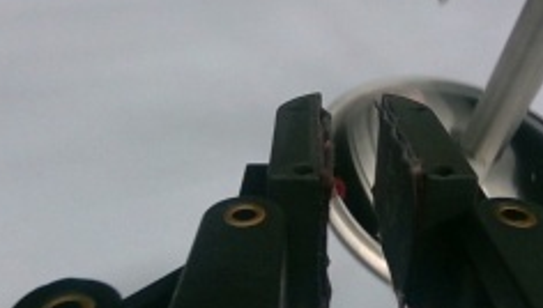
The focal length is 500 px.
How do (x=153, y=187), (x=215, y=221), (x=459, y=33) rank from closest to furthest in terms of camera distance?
(x=215, y=221) < (x=153, y=187) < (x=459, y=33)

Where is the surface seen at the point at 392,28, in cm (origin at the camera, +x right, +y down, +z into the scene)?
(8.0, -8.3, 32.1)

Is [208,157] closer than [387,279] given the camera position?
No

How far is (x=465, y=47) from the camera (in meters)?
0.315

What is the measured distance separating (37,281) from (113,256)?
26 millimetres

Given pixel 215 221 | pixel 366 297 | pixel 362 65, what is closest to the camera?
pixel 215 221

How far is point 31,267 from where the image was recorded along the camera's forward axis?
0.184 meters

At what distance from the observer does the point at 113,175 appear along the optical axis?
0.216m

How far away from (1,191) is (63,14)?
133mm

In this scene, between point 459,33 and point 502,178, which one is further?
point 459,33

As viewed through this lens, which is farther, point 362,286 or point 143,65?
point 143,65

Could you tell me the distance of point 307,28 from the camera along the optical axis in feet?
1.020

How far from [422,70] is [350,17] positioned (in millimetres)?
66

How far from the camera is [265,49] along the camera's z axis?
291mm

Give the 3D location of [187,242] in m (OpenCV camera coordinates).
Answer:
(-0.032, 0.034, 0.197)

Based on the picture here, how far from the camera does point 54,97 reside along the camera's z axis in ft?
0.808

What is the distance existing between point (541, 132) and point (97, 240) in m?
0.211

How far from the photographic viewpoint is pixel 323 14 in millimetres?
325

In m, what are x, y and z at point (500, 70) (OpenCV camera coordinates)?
(0.090, -0.033, 0.189)

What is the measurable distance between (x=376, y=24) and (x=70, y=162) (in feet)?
0.681

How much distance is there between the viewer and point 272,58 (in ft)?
0.936

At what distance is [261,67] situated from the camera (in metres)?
0.278
